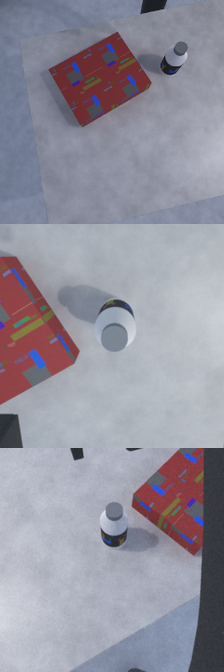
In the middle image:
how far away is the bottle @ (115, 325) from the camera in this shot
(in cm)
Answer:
It's roughly 28.4 centimeters from the lens.
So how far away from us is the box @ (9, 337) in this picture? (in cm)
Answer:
Depth: 36.3 centimeters.
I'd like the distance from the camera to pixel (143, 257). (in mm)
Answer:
I'd say 375 millimeters.
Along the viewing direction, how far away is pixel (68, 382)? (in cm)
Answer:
44.0 centimeters from the camera.
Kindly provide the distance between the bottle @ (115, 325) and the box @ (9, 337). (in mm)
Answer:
Approximately 166 millimeters.
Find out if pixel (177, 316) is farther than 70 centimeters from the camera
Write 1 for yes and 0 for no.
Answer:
0
